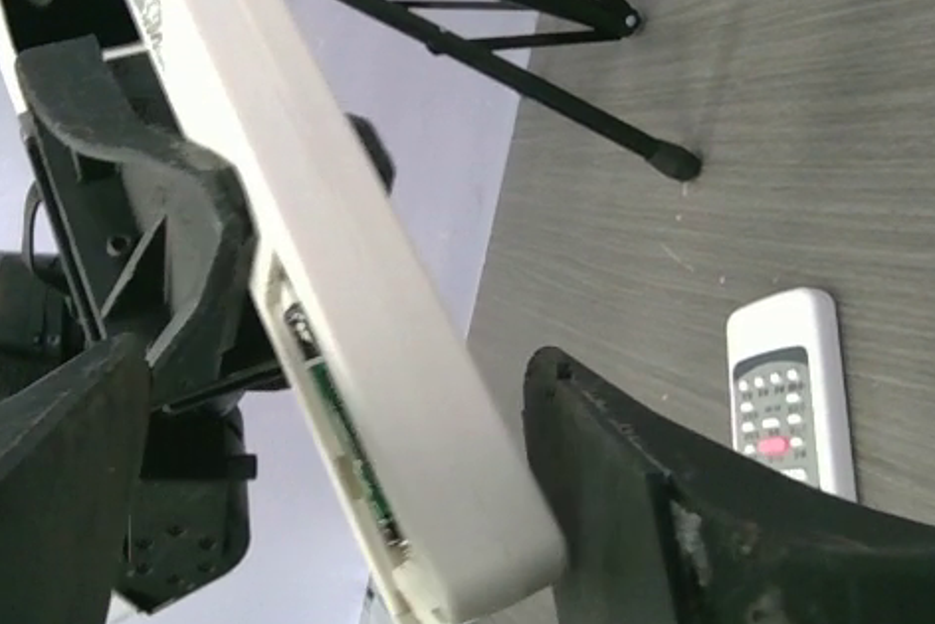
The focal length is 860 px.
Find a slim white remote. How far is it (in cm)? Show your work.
Position in the image: (791, 434)
Edge pixels: (731, 404), (845, 392)
Apparent size = √((845 - 731)² + (404 - 392)²) = 115 px
True size ≈ 5.0 cm
Depth = focal length × true size / apparent size = 860 × 5.0 / 115 = 37.4 cm
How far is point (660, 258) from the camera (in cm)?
49.3
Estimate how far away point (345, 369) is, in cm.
11.9
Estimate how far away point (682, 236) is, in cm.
47.9
